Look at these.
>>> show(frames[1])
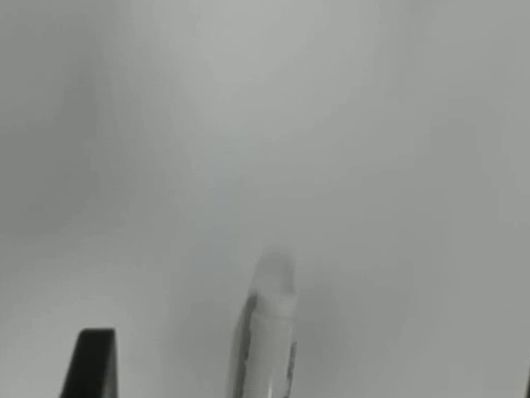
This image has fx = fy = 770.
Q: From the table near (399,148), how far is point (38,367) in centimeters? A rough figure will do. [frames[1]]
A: approx. 13cm
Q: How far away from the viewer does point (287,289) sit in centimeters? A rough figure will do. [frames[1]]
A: approx. 24cm
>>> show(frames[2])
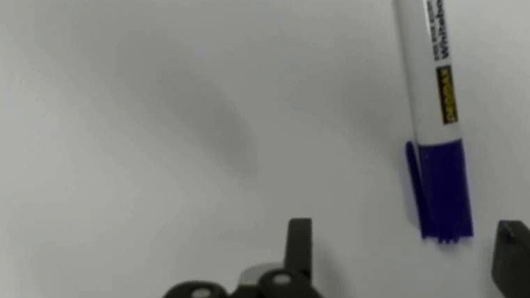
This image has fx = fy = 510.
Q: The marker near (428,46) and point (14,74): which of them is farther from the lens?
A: point (14,74)
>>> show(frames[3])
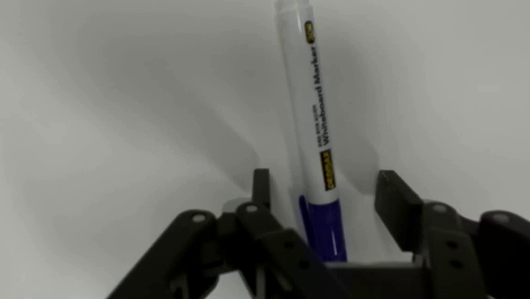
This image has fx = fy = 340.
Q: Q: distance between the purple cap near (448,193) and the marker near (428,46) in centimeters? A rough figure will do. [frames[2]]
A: approx. 5cm
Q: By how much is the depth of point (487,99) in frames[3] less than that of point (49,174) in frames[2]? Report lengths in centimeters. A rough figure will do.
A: 5cm
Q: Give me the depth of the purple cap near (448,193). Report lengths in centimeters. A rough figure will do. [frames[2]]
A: approx. 18cm
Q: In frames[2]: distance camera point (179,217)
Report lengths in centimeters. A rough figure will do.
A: approx. 21cm
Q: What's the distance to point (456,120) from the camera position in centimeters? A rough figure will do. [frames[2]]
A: approx. 18cm
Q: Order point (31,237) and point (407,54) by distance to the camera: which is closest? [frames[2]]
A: point (407,54)
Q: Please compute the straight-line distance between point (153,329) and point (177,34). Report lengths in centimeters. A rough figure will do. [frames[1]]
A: approx. 9cm
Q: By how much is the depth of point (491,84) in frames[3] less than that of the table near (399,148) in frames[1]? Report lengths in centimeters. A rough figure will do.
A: 8cm
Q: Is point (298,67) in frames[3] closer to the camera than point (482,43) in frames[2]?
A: yep
